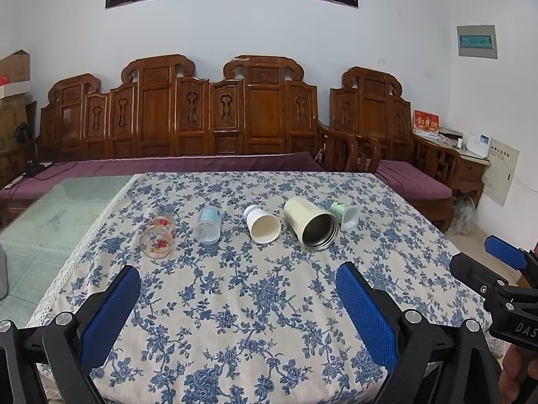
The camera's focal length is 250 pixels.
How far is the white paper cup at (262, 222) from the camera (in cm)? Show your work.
True span ≈ 6.7 cm
Opposite edges: (248, 228), (276, 217)
Span in the image = √((276 - 248)² + (228 - 217)²) = 30 px
Distance = focal length · true span / span in the image = 250 · 6.7 / 30 = 55.8 cm
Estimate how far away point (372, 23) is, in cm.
129.7
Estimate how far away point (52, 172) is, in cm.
129.0
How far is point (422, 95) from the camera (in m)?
1.45
